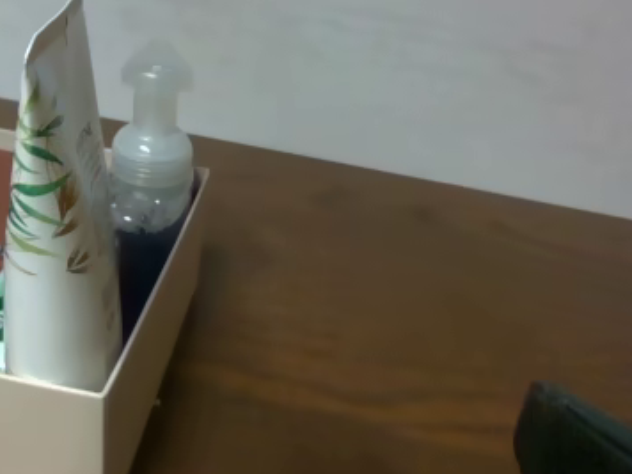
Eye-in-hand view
By what amount is point (160, 416) deeper than point (25, 325)? Tell me briefly.
by 12.3 cm

What's the camera's distance to point (432, 263)? Tell me briefly.
Approximately 48.6 cm.

Give an estimate of the distance between point (194, 288) and point (432, 263). Tell me briefly.
They're about 20.1 cm apart.

Tell me: point (194, 288) or point (270, 16), which is nearer the camera? Tell me briefly.
Point (194, 288) is closer to the camera.

Depth estimate for point (242, 112), please. Tell me briefly.
Estimated at 58.5 cm.

How far does the camera sit from point (616, 55)? Tell me briefly.
Roughly 55.8 cm from the viewpoint.

Give the 3D distance separating point (616, 55) and point (270, 16). Tell me briefly.
They're about 31.6 cm apart.

